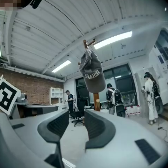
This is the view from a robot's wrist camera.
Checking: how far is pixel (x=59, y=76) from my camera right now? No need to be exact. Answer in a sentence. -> Pixel (x=59, y=76) sits 11 ft from the camera.
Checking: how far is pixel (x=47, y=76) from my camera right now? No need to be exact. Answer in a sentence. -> Pixel (x=47, y=76) sits 8 ft from the camera.
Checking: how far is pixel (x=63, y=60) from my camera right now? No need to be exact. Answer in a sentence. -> Pixel (x=63, y=60) sits 7 ft from the camera.
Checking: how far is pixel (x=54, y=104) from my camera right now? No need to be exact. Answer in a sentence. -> Pixel (x=54, y=104) sits 9 ft from the camera.
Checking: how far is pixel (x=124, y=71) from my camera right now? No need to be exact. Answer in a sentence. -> Pixel (x=124, y=71) sits 8 ft from the camera.
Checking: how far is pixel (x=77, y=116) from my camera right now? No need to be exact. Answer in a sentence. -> Pixel (x=77, y=116) sits 6 ft from the camera.
